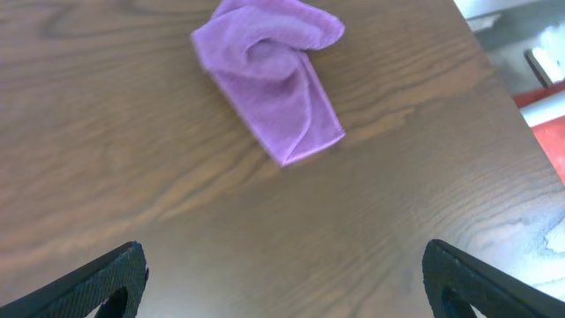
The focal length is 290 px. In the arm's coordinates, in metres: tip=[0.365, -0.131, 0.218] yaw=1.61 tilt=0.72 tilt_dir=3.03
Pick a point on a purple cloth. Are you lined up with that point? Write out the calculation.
Purple cloth: at (253, 38)
Spot straight below the gripper: (251, 247)
Offset right in the picture ≈ -0.009 m
Offset up in the picture ≈ 0.217 m
Picture right, in the arm's axes = (cos(yaw), sin(yaw)) = (cos(1.61), sin(1.61)) = (-0.039, 0.999)
Picture up, in the arm's axes = (-sin(yaw), cos(yaw)) = (-0.999, -0.039)
Move = offset right * picture right + offset up * picture up = -0.009 * (-0.039, 0.999) + 0.217 * (-0.999, -0.039) = (-0.216, -0.017) m
Target = tip + move = (0.365, -0.131) + (-0.216, -0.017) = (0.149, -0.148) m
Distance to move = sqrt((-0.216)^2 + (-0.017)^2) = 0.217 m
Lined up (within 0.02 m)? 0.217 >= 0.02, so no
